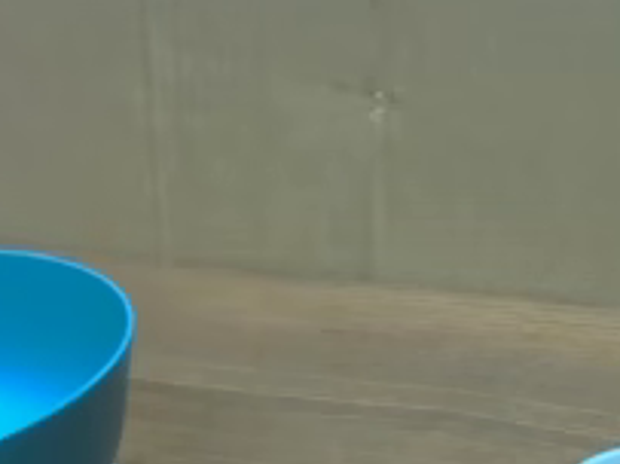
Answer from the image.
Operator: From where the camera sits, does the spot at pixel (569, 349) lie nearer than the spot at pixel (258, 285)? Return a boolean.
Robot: true
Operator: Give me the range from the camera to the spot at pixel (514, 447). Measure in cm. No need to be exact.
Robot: about 46 centimeters
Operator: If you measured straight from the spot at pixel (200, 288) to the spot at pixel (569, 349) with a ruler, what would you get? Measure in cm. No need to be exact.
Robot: about 24 centimeters
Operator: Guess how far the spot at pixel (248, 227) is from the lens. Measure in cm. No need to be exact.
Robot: about 68 centimeters
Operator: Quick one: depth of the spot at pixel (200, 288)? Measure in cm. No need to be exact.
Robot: about 66 centimeters
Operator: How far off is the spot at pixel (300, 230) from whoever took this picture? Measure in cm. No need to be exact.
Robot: about 67 centimeters
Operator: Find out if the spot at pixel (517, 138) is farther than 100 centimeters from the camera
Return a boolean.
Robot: false
